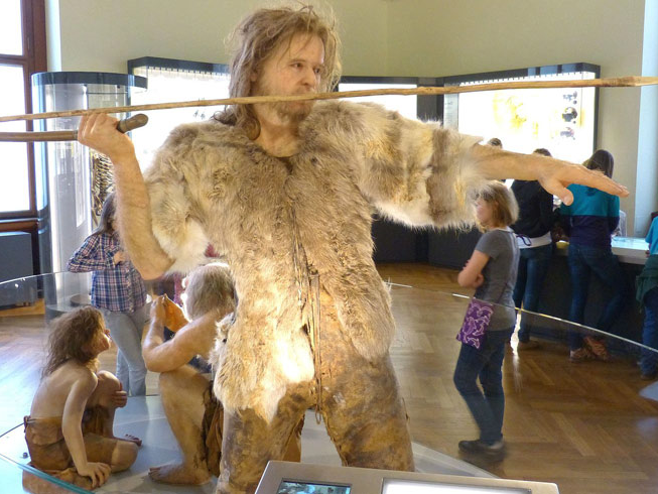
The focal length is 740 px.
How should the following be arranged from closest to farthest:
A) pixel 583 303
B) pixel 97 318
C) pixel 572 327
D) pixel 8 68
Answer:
1. pixel 572 327
2. pixel 97 318
3. pixel 583 303
4. pixel 8 68

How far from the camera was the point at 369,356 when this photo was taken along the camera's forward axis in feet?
5.78

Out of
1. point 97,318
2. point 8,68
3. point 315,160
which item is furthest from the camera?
point 8,68

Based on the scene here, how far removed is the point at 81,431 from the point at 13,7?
5261 millimetres

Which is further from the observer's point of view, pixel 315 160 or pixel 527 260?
pixel 527 260

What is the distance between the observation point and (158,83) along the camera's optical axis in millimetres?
6508

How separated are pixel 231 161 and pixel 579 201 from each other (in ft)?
9.01

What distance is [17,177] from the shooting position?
6818 mm

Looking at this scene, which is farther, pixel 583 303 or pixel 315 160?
pixel 583 303

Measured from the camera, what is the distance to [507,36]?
7562 mm

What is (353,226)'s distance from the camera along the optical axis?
177 centimetres

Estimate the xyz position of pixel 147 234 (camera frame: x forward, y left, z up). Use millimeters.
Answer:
(1676, 414, 29)

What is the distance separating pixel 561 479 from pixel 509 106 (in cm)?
525

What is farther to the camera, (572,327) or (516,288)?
(516,288)

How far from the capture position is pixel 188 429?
255cm

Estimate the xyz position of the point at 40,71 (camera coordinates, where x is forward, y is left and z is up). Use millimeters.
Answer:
(6602, 2598, 1585)

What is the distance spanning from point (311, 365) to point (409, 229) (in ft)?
21.2

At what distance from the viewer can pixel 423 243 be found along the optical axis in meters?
8.18

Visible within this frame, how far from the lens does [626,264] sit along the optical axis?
3.95 metres

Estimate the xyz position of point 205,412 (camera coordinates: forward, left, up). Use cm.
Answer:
(248, 42, -56)

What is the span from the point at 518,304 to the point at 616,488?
2.25 metres

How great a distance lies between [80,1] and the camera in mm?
6466

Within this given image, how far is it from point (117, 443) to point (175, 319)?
0.48 metres
